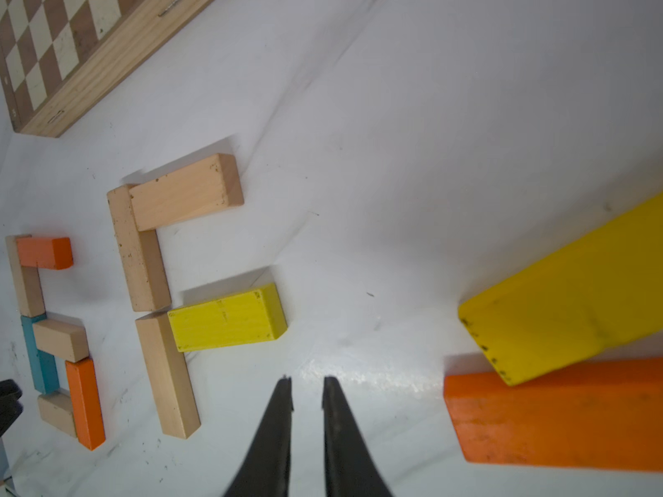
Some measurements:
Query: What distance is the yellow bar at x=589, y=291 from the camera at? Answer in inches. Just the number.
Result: 4.0
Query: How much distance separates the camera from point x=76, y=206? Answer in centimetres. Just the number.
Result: 23.8
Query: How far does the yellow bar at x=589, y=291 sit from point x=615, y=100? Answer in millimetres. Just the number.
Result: 61
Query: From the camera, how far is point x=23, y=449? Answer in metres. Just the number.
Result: 0.386
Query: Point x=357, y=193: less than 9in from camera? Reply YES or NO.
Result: YES
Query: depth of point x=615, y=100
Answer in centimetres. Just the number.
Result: 10.2
